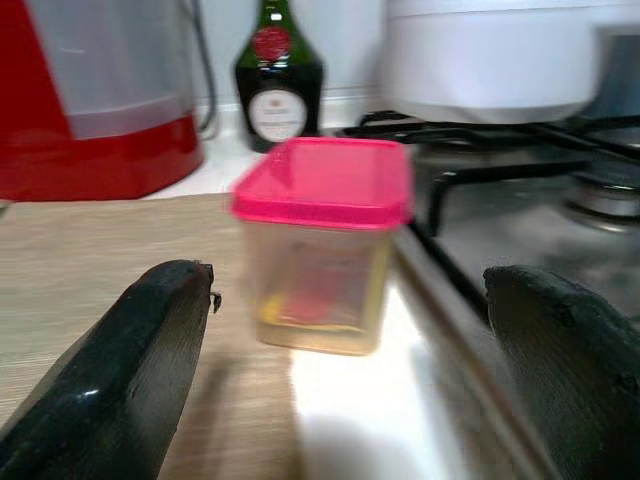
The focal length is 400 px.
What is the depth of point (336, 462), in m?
0.118
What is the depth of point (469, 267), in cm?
19.4
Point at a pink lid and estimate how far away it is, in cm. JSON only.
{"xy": [365, 184], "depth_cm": 14.8}
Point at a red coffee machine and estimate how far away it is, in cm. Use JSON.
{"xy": [96, 119], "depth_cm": 30.6}
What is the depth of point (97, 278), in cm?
21.3
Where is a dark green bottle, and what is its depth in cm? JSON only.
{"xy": [278, 67], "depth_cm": 40.1}
